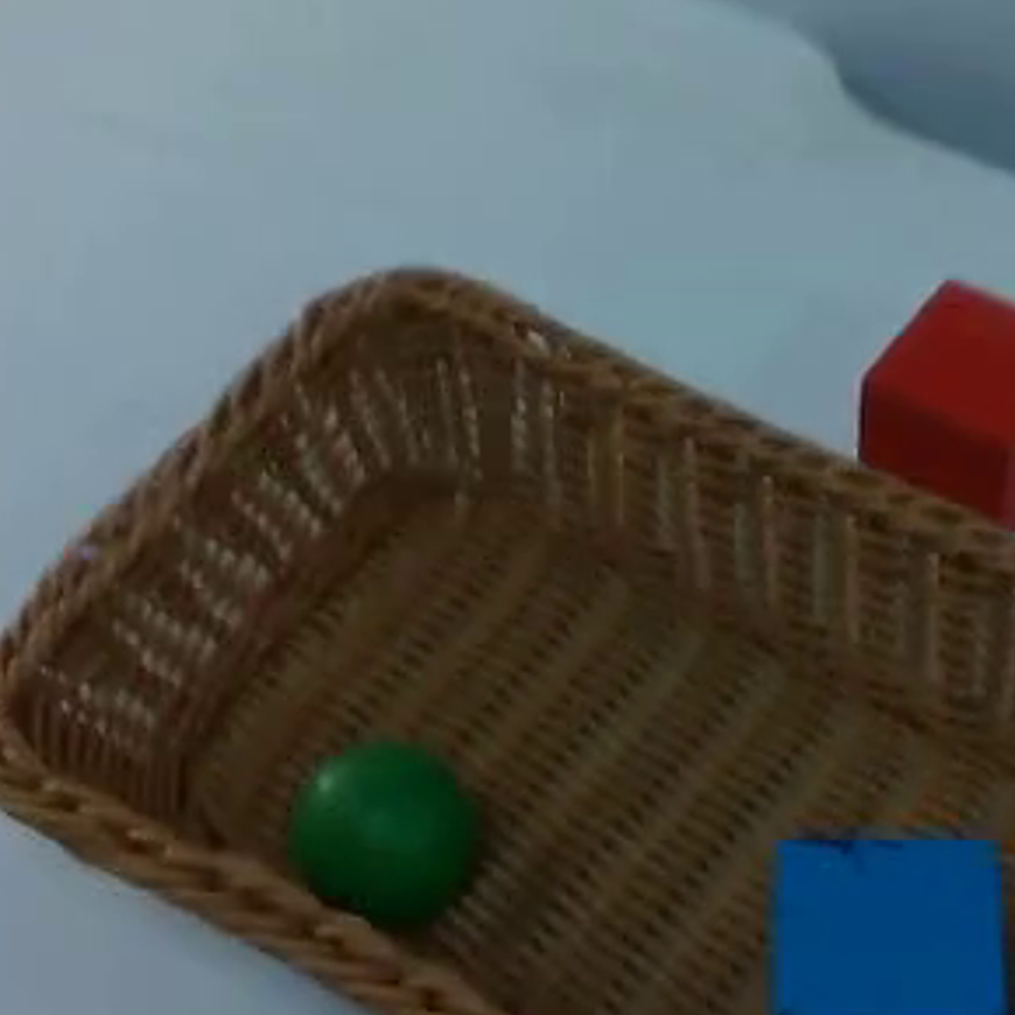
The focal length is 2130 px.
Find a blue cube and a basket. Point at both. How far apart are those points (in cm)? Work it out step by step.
Blue cube: at (890, 981), depth ≈ 45.7 cm
Basket: at (141, 838), depth ≈ 48.8 cm
Offset in the image plane ≈ 17.1 cm
Depth offset = 48.8 - 45.7 = 3.1 cm
Total distance = √(offset in the image plane² + depth offset²) = √(17.1² + 3.1²) = 17.4 cm
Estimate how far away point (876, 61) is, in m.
0.764
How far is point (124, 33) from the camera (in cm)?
77.8
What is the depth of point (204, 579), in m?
0.566
